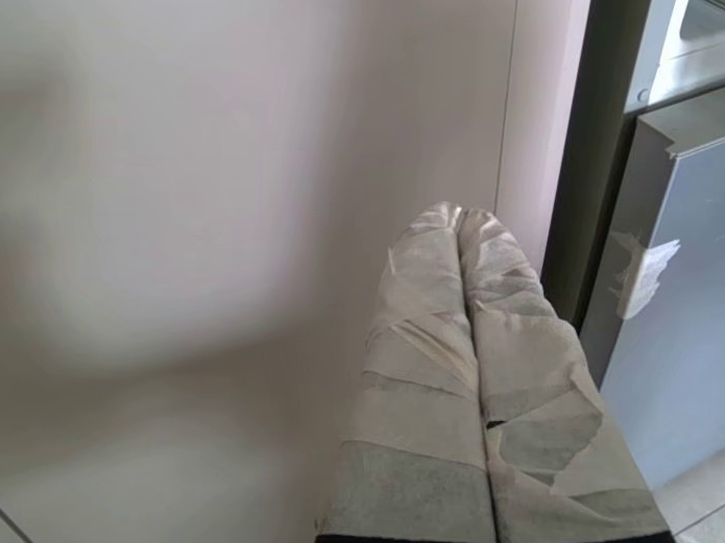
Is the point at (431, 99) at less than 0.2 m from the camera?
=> no
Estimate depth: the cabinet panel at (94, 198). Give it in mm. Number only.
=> 417
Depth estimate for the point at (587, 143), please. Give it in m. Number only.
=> 0.604
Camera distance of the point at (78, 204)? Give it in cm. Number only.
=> 41.5
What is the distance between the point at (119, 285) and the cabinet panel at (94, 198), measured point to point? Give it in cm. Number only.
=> 7.2
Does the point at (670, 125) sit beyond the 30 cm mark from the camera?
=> yes
